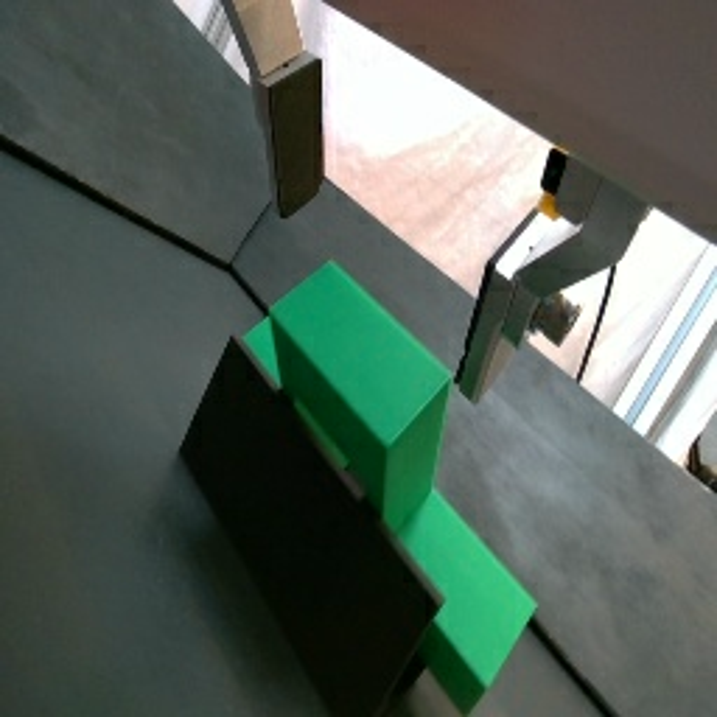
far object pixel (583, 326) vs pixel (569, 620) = pixel (583, 326)
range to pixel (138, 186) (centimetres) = 42.3
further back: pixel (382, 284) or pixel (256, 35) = pixel (382, 284)
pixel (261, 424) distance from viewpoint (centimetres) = 17.8
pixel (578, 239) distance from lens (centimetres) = 8.8
